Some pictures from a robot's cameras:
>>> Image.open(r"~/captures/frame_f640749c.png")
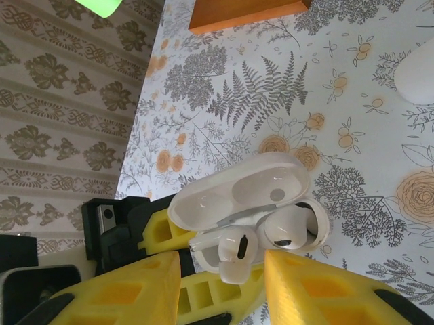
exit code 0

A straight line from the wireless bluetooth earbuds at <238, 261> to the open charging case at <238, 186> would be 3.0 cm long.
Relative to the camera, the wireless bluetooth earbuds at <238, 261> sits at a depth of 10.4 cm.
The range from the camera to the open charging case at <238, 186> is 10.0 cm.
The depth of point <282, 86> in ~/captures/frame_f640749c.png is 30.9 cm.
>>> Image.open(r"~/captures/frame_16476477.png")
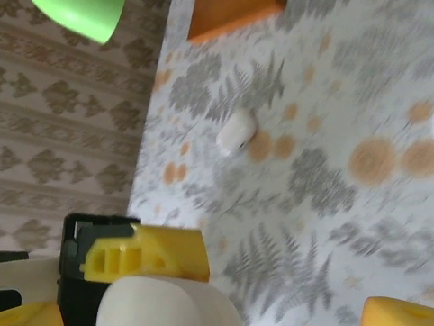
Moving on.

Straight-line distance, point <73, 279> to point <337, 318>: 22.7 cm.
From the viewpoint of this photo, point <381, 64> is 31.6 cm away.
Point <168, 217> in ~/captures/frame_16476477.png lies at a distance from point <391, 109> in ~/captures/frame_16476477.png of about 37.5 cm.
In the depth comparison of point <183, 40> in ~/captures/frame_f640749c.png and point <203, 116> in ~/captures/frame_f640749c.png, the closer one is point <203, 116> in ~/captures/frame_f640749c.png.
